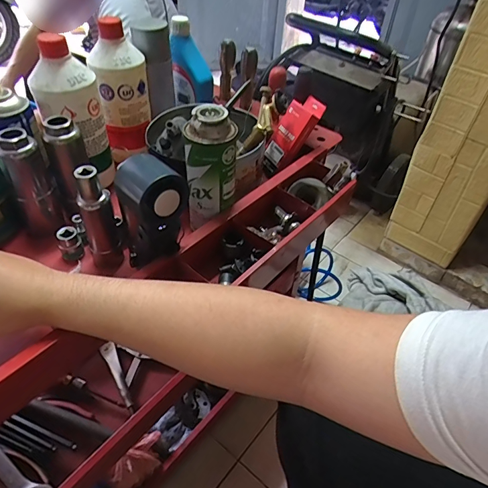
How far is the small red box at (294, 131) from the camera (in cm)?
66.2
